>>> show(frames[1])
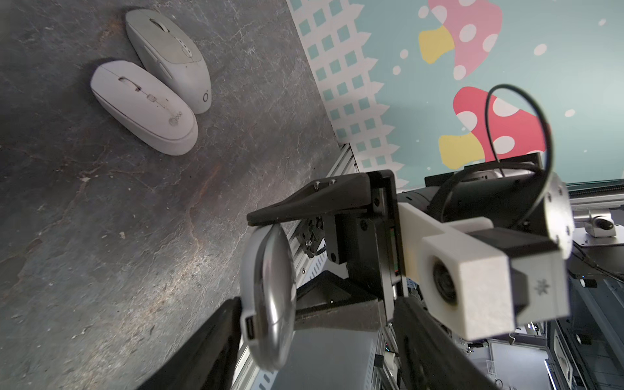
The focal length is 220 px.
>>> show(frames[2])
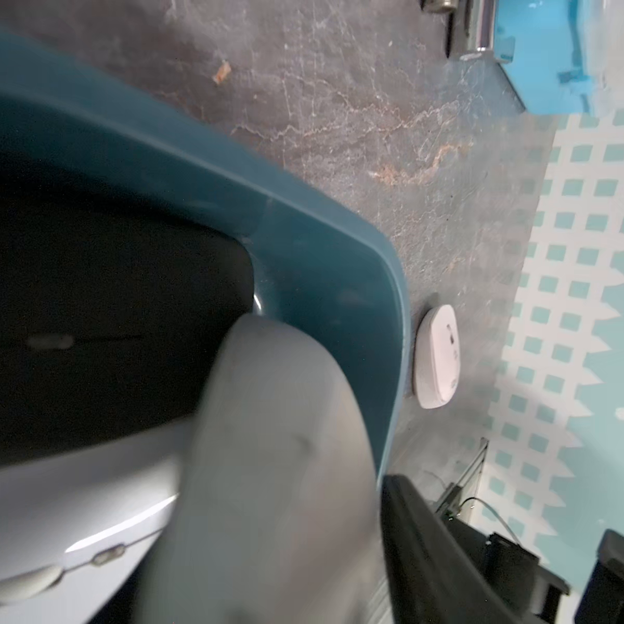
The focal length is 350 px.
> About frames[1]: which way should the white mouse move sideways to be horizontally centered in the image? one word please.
right
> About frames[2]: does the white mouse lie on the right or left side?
right
